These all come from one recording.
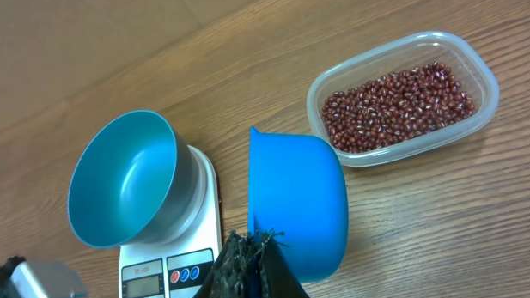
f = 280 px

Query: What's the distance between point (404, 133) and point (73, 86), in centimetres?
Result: 66.7
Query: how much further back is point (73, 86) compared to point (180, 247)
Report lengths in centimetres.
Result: 26.3
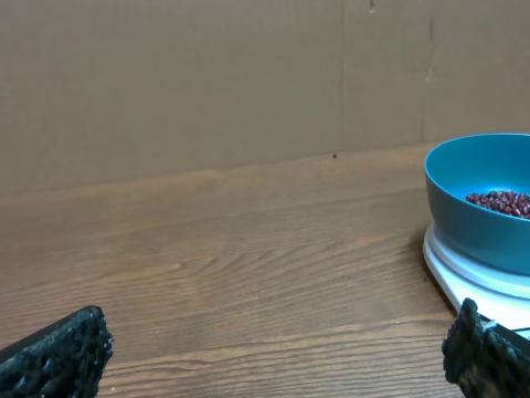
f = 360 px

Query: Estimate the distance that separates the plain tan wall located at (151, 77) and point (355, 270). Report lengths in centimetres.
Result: 41.2
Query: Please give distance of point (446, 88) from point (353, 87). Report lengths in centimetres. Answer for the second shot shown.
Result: 16.2
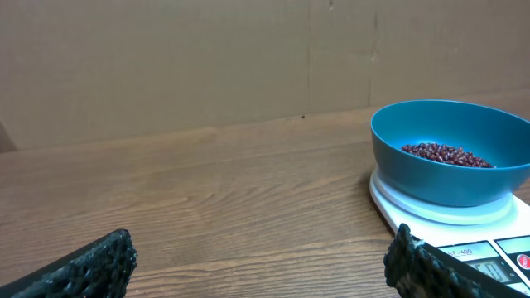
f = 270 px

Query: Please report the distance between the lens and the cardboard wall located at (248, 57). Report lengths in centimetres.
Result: 55.7
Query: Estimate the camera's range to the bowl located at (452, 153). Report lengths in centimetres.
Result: 34.1
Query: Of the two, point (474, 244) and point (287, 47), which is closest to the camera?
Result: point (474, 244)
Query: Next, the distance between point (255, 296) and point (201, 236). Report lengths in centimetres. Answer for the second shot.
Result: 13.0
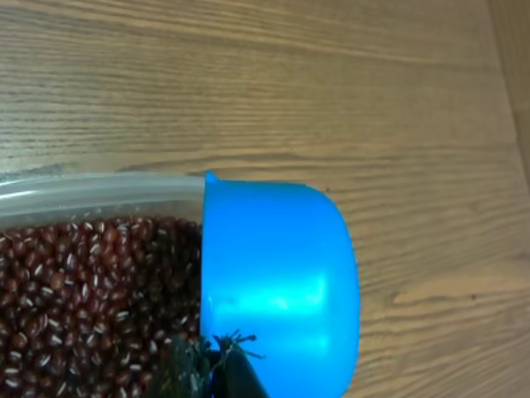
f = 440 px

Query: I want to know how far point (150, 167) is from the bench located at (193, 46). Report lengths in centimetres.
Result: 9.2
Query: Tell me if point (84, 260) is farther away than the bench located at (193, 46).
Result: No
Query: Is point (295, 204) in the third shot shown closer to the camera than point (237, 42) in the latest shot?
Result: No
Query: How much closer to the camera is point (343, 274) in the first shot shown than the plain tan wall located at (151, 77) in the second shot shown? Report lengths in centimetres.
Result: 26.2
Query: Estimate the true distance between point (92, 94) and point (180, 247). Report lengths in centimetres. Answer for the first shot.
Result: 44.4
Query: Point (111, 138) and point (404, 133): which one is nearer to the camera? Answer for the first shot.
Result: point (404, 133)
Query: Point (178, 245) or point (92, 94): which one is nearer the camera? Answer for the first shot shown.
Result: point (178, 245)
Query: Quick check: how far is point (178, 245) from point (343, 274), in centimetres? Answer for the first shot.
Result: 19.8
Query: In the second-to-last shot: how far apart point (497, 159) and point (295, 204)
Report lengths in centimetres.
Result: 24.8
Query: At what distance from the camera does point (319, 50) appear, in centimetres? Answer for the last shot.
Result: 35.7
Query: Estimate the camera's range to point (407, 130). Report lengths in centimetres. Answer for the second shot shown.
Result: 61.5
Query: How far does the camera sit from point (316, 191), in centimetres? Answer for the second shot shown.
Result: 50.9
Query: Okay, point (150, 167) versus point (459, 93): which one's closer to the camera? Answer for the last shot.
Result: point (150, 167)
